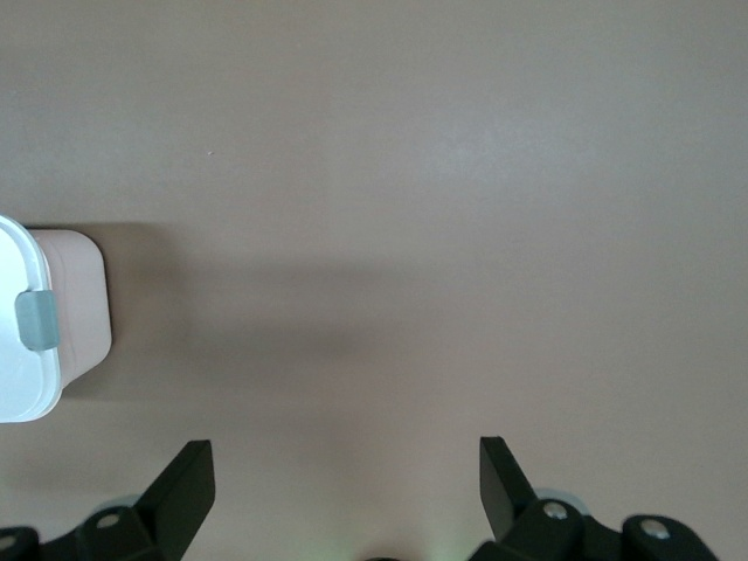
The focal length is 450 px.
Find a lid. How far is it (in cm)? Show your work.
Position in the image: (29, 332)
Endpoints: (30, 235), (30, 420)
Apparent span = 420 − 235 = 185 px
True span ≈ 21.1 cm
Depth = focal length × true span / apparent span = 450 × 21.1 / 185 = 51.3 cm
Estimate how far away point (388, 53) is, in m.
0.548
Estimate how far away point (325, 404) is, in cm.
64.2
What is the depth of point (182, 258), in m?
0.619
